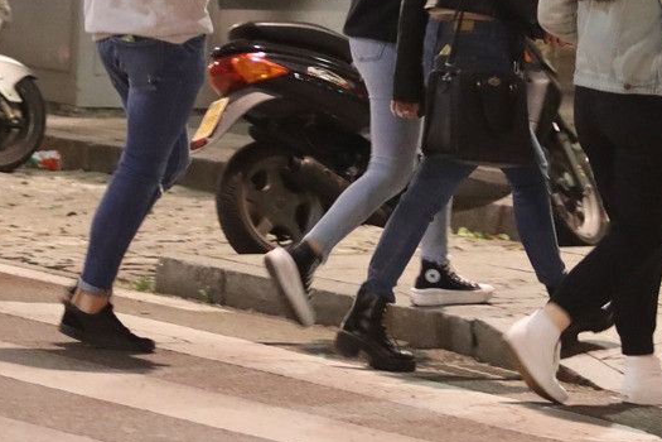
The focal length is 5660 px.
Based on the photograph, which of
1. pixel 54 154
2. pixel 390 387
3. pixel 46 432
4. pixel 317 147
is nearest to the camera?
pixel 46 432

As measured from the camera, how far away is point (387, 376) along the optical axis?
16417mm

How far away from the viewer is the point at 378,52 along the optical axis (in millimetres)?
17697

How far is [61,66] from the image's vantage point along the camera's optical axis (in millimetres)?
29542

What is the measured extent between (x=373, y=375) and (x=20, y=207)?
7552mm

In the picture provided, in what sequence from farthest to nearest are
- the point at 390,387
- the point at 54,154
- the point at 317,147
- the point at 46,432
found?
the point at 54,154 > the point at 317,147 > the point at 390,387 > the point at 46,432

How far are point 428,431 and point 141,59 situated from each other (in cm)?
228

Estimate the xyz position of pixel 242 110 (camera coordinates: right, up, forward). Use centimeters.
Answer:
(-32, 40, 2046)

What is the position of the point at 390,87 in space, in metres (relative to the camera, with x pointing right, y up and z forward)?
(0.18, 0.42, 17.67)

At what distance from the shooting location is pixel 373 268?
663 inches

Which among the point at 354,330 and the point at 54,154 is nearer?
the point at 354,330

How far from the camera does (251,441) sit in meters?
13.7

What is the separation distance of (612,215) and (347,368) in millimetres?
1166

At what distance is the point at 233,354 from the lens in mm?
16878

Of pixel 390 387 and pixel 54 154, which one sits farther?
pixel 54 154

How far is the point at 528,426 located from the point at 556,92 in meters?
5.67

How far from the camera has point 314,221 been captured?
68.1 ft

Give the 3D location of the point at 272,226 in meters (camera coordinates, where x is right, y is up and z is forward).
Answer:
(-0.21, -0.02, 20.97)

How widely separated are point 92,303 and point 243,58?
13.5ft

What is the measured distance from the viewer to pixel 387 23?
17.6 meters

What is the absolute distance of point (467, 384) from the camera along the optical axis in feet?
54.0

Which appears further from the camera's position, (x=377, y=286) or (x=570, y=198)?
(x=570, y=198)

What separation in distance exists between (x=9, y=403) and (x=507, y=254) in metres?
6.94
